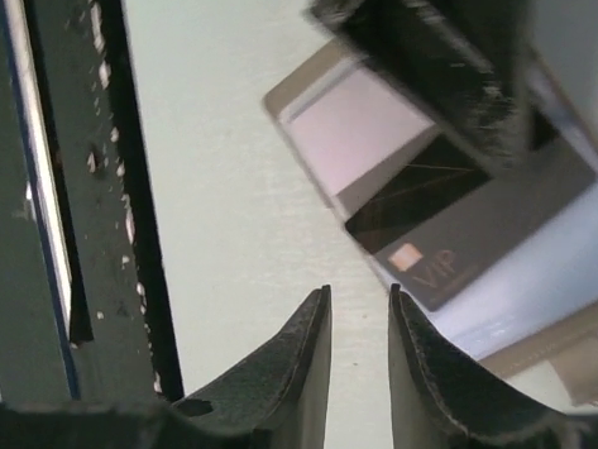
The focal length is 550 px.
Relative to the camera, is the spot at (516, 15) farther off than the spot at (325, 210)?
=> no
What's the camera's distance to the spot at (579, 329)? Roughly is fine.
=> Roughly 20 cm from the viewpoint.
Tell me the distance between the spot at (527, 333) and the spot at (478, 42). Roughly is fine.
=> Roughly 12 cm.
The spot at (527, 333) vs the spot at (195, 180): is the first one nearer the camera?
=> yes
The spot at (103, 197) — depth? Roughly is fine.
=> Somewhere near 30 cm.
